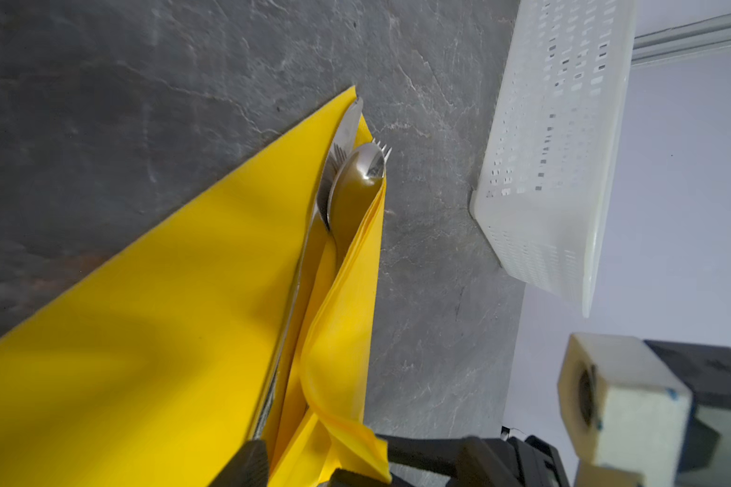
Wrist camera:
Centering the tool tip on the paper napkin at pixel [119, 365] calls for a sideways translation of 3 inches left.
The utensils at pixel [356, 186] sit 4 inches from the gripper's fingertips.
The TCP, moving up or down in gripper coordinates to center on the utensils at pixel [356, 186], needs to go 2 inches up.
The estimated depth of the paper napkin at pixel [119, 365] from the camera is 4 inches.
